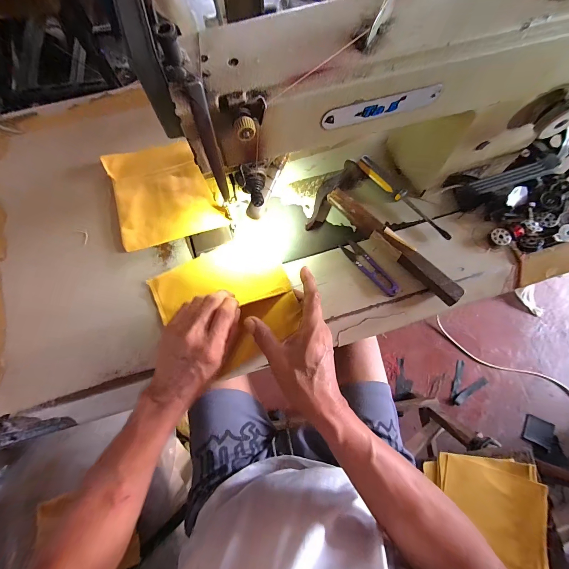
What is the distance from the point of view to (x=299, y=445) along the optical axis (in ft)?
1.603

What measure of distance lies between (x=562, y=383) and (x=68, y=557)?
1466 millimetres

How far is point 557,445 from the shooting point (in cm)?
103.0

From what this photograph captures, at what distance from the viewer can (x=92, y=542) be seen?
10.75 inches

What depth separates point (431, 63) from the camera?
8.84 inches

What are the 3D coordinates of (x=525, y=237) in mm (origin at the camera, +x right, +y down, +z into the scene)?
(339, -67, 401)

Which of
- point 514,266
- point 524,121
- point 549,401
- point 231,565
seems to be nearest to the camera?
point 231,565

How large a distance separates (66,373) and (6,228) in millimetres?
242

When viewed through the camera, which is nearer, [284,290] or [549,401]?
[284,290]

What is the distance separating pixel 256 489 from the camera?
0.385m

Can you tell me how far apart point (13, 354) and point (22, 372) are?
29mm

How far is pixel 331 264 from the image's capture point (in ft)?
1.297

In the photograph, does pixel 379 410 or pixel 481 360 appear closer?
pixel 379 410

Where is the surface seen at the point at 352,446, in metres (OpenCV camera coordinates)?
(0.066, 0.158, 0.277)

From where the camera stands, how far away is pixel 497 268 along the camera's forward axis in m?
0.397

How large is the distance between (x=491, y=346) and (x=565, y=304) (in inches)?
14.65

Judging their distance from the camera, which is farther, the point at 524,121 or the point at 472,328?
the point at 472,328

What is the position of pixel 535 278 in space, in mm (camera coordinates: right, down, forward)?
(355, -9, 402)

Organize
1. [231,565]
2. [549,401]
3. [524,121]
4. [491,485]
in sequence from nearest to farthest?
[231,565], [524,121], [491,485], [549,401]

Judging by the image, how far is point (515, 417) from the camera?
106.5 centimetres

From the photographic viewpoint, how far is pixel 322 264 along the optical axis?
0.396 m

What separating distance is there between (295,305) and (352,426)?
0.137 meters

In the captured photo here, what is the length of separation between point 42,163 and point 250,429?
1.852 feet
